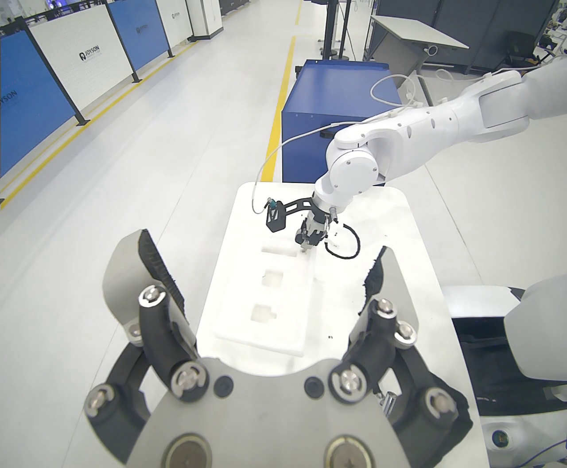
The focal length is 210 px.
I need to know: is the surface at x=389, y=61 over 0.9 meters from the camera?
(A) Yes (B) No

A

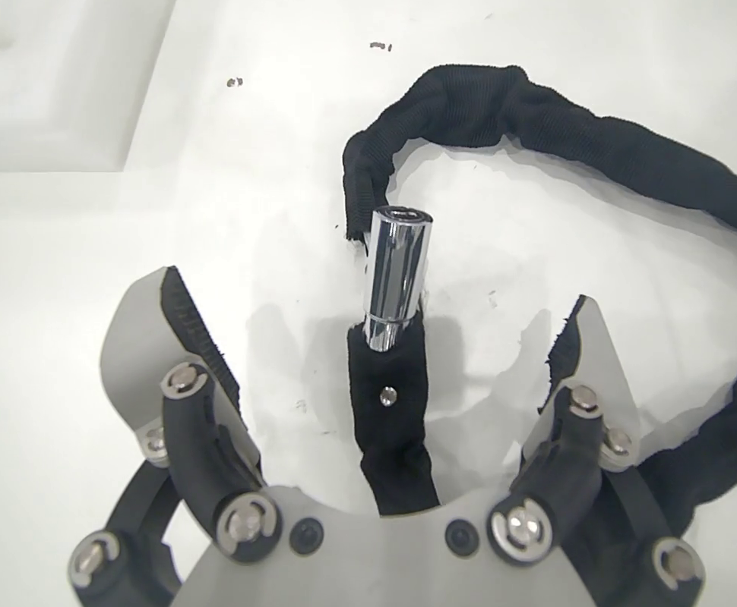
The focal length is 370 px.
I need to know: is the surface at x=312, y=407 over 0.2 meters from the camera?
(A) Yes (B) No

B

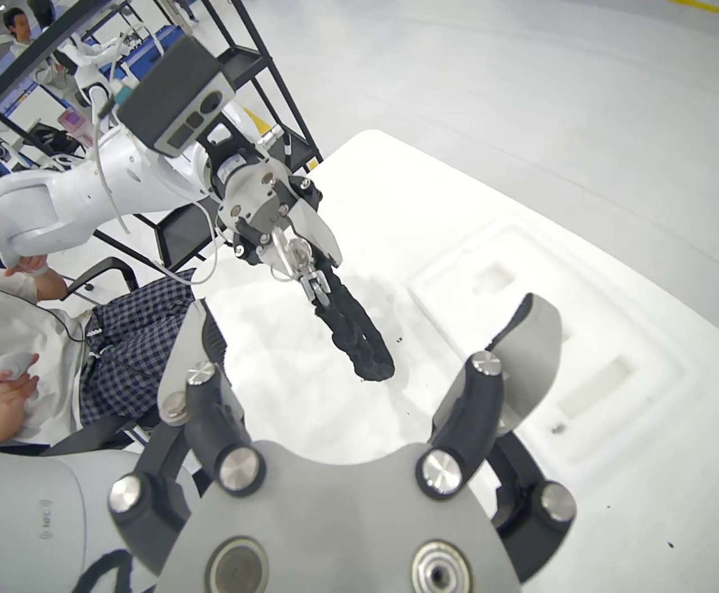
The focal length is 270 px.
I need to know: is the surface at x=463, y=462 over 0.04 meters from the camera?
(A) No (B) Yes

B

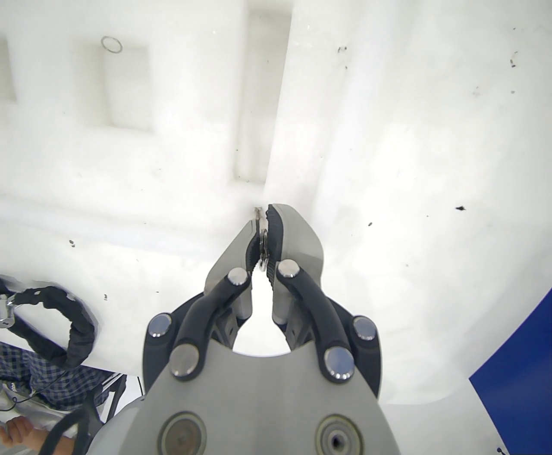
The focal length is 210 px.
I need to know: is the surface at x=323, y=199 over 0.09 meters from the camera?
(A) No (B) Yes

B

